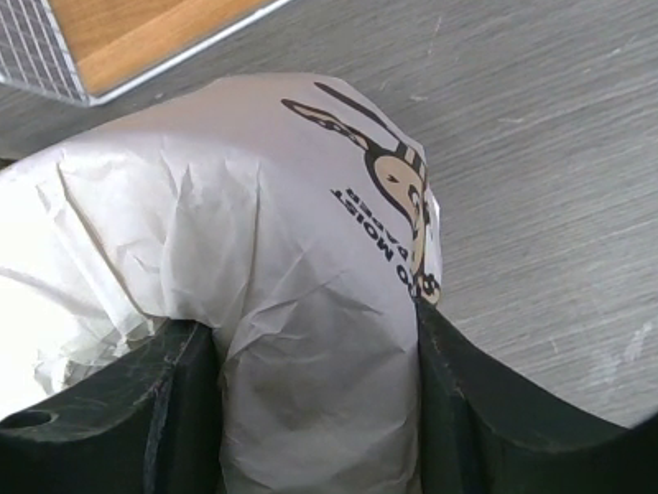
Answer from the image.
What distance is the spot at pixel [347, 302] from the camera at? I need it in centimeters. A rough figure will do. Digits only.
11
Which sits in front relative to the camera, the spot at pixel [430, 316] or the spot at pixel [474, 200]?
spot at pixel [430, 316]
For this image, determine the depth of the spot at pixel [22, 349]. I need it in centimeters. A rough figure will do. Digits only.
12
